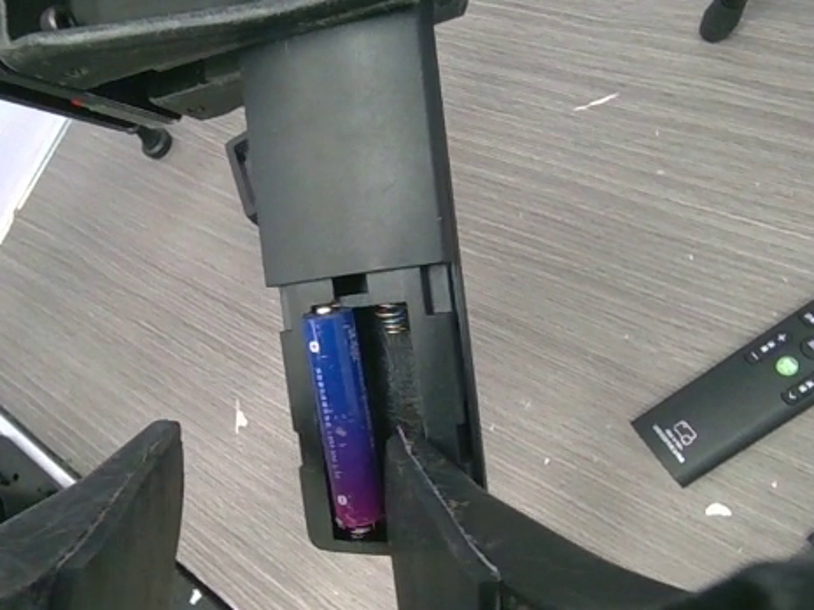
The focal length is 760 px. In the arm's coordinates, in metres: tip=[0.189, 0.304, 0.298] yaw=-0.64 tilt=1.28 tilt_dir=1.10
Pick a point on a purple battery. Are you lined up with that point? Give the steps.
Purple battery: at (333, 349)
Spot straight below the gripper: (282, 445)
Offset right in the picture ≈ 0.016 m
Offset up in the picture ≈ 0.013 m
Picture right, in the arm's axes = (cos(yaw), sin(yaw)) = (cos(-0.64), sin(-0.64)) = (0.802, -0.597)
Picture up, in the arm's axes = (-sin(yaw), cos(yaw)) = (0.597, 0.802)
Move = offset right × picture right + offset up × picture up = 0.016 × (0.802, -0.597) + 0.013 × (0.597, 0.802) = (0.021, 0.001) m
New position = tip + move = (0.189, 0.304) + (0.021, 0.001) = (0.210, 0.305) m
Length of the move = √(0.021² + 0.001²) = 0.021 m
Lined up (within 0.02 m)? 0.021 ≥ 0.02, so no
